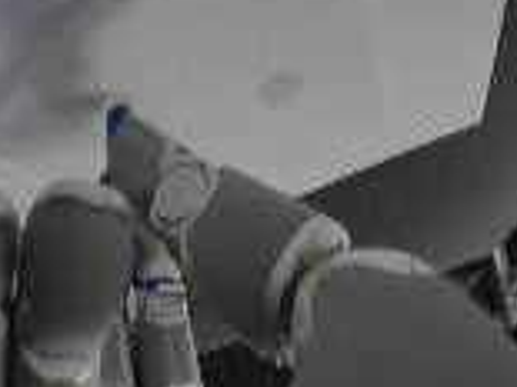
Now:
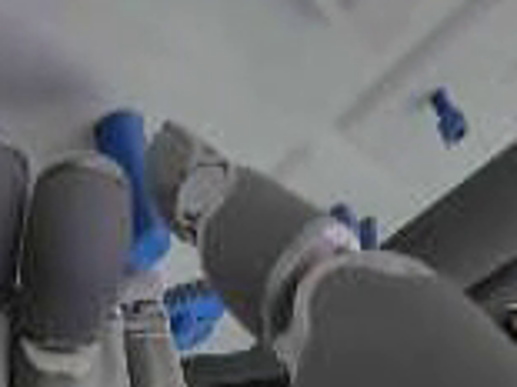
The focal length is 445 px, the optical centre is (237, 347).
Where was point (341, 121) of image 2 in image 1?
out of view
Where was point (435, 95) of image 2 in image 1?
[118, 99]
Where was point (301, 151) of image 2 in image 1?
out of view
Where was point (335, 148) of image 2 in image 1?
out of view
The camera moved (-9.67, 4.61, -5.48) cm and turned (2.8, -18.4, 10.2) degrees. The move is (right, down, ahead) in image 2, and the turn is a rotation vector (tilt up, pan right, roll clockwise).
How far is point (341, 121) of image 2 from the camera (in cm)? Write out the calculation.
In image 1: out of view, so can't triangulate
Estimated depth ≈ 19.2 cm
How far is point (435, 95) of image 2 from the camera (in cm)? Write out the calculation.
In image 1: (118, 99)
Lens distortion: too large to triangulate
Estimated depth ≈ 18.5 cm
